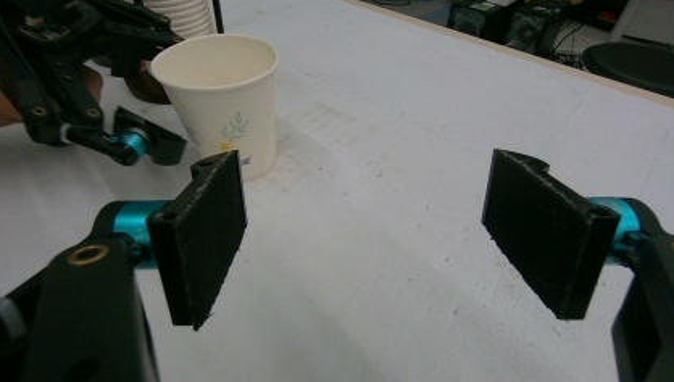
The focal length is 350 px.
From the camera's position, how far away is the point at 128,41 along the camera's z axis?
0.735ft

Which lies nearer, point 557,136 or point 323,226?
point 323,226

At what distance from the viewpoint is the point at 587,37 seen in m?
2.00

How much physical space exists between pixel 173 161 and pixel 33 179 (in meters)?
0.13

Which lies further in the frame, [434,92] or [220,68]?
[434,92]

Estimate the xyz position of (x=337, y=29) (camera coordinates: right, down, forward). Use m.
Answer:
(0.001, -0.215, 0.466)

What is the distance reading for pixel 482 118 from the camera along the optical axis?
316 millimetres

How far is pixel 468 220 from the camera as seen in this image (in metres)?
0.23

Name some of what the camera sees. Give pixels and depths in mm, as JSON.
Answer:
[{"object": "cup", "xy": [221, 95], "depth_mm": 194}]

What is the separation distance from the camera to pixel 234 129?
0.21m

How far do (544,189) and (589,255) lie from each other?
0.02 m

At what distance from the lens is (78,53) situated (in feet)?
0.68

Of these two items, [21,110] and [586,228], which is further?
[21,110]

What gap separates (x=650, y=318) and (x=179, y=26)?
34.8 centimetres

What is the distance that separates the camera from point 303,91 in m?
0.35

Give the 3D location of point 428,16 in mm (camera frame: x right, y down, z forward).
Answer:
(623, -1190, 2386)

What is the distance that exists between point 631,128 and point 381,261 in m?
0.28

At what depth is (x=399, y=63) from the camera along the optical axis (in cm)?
39.5
